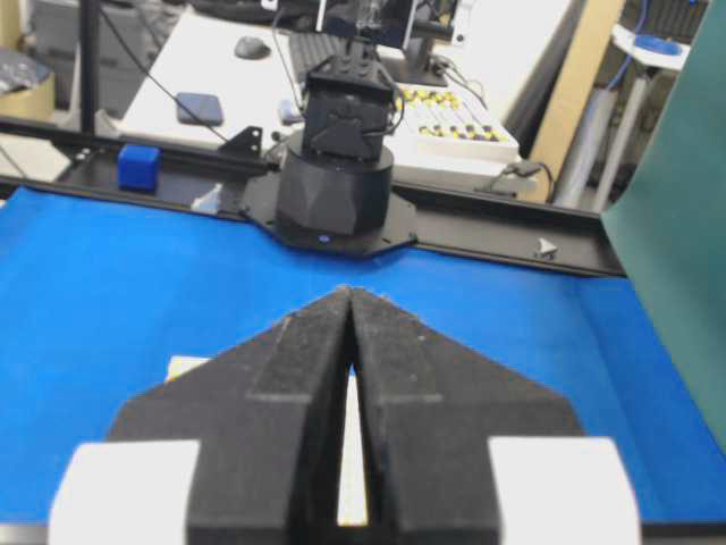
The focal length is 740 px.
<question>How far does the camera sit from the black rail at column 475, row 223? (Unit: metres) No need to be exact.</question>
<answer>0.90 metres.</answer>
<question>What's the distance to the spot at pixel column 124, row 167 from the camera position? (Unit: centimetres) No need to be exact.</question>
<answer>84 centimetres.</answer>
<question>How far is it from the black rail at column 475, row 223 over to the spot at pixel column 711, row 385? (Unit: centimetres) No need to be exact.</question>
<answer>40 centimetres.</answer>
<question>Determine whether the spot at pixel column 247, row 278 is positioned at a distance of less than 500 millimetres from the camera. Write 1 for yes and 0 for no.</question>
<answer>0</answer>
